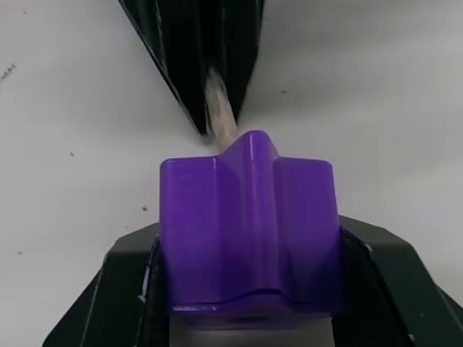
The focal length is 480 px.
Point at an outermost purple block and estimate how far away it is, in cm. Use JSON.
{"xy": [249, 213], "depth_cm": 7.4}
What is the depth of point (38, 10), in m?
0.127
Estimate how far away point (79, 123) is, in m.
0.113
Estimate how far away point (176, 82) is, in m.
0.098
